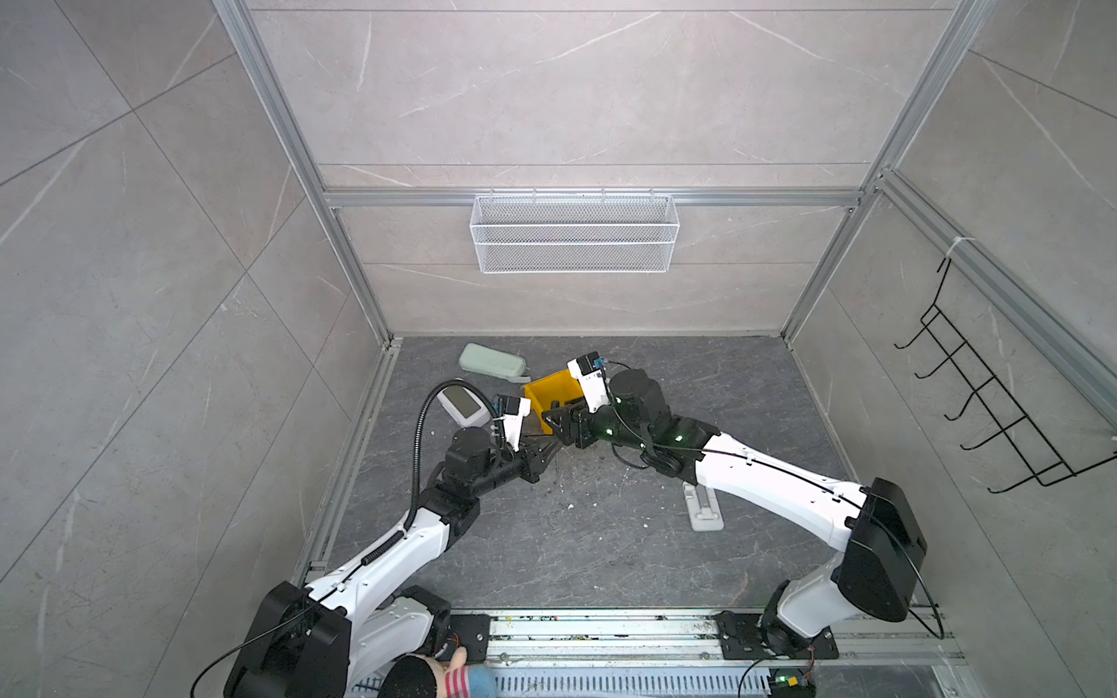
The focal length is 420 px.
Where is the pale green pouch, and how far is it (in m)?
(495, 362), 1.131 m
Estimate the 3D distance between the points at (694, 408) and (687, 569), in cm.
39.3
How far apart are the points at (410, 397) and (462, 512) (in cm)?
56.7
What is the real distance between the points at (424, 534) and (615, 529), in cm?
44.7
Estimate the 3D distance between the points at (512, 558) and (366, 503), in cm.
34.7
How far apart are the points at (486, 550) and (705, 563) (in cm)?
43.6
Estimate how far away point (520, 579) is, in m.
0.816
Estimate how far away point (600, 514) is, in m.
0.899
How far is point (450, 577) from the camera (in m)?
0.818
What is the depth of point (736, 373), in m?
1.154
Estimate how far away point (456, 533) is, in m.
0.611
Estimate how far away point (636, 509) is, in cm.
90.5
